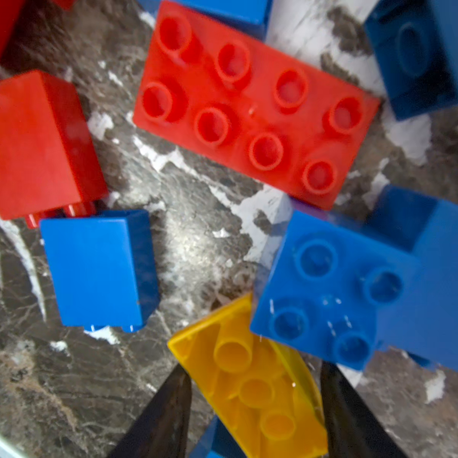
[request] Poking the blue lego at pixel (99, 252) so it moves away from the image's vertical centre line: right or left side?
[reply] Right
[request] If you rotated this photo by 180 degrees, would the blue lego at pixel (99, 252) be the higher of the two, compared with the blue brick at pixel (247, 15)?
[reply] Yes
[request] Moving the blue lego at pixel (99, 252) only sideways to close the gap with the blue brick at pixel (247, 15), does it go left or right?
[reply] Right
